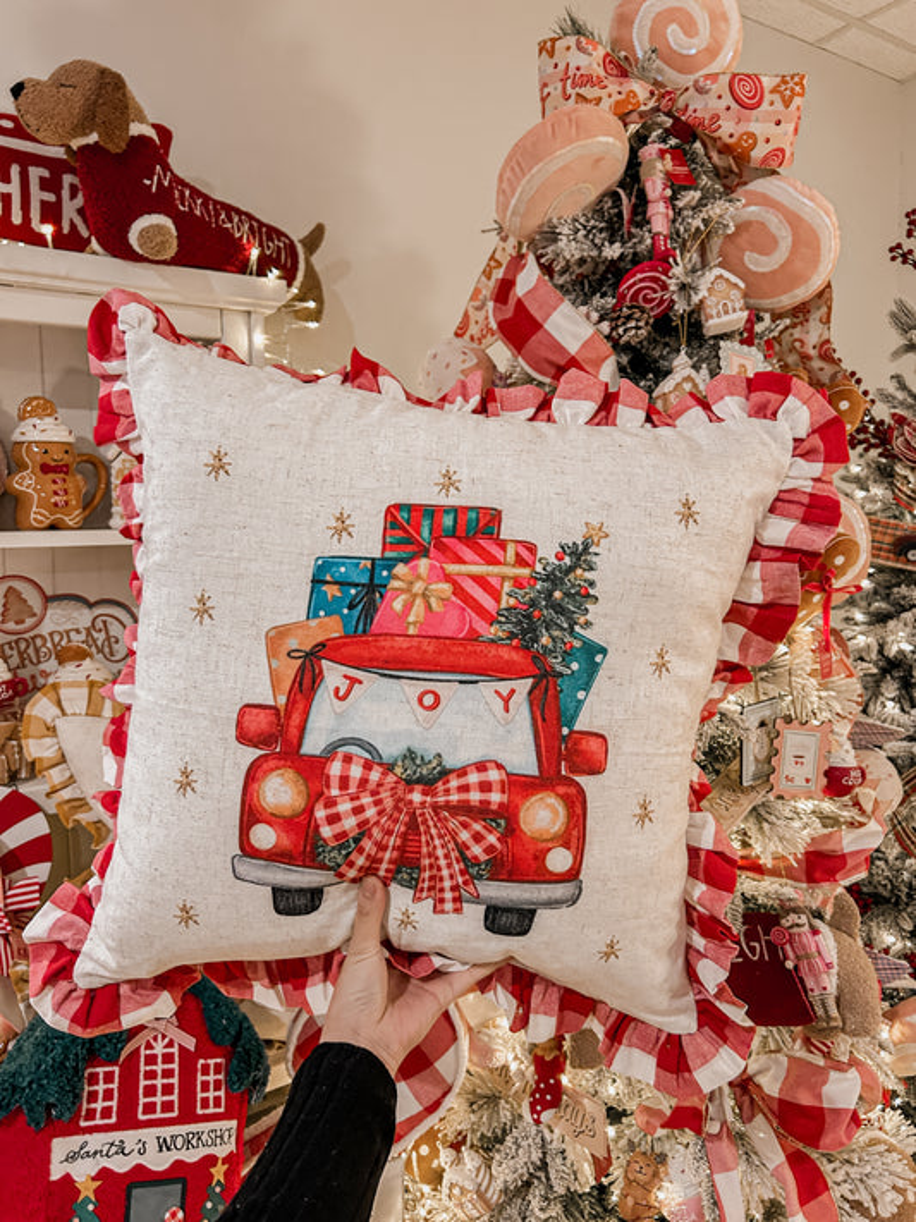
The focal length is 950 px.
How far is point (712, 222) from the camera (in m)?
1.069
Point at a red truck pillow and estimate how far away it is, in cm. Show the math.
Location: (437, 659)
Edge pixels: (121, 693), (794, 611)
Size in the image = sqrt((794 - 121)^2 + (693 - 611)^2) = 678 px
Physical size ≈ 57.4 cm
Distance from the camera = focal length * physical size / size in the image = 950 * 57.4 / 678 = 80.4 cm
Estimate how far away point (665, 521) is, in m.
0.809
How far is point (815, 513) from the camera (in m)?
0.860
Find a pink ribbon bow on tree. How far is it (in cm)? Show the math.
Location: (696, 103)
Edge pixels: (538, 66), (796, 128)
Size in the image = sqrt((796 - 538)^2 + (128 - 66)^2) = 265 px
Physical size ≈ 30.3 cm
Distance from the camera = focal length * physical size / size in the image = 950 * 30.3 / 265 = 108.6 cm
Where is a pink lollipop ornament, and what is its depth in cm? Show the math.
Location: (781, 243)
Edge pixels: (775, 310), (786, 176)
Size in the image = sqrt((786 - 775)^2 + (310 - 176)^2) = 134 px
Physical size ≈ 15.3 cm
Distance from the camera = focal length * physical size / size in the image = 950 * 15.3 / 134 = 108.5 cm
